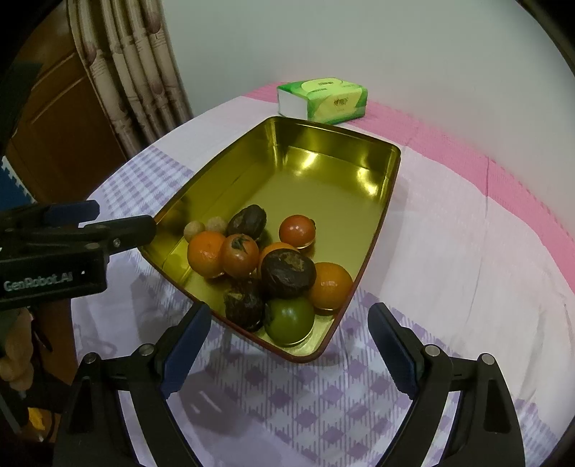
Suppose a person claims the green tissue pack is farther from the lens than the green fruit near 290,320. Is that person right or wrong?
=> Right.
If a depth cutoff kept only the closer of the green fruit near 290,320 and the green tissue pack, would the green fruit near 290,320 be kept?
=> Yes.
